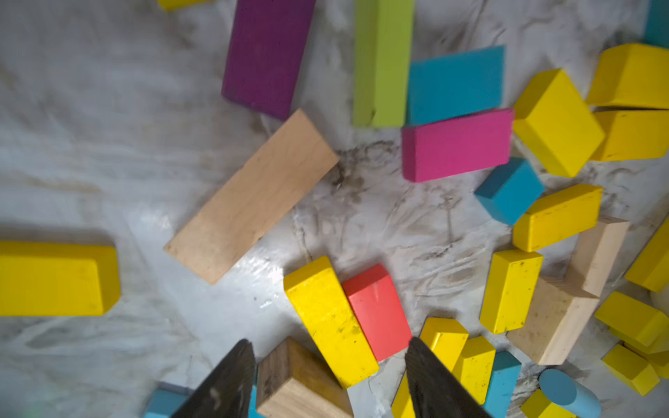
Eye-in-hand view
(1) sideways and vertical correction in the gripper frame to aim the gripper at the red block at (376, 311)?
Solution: right by 1.2 in; down by 1.2 in
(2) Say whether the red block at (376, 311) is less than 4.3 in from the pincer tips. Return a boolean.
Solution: true
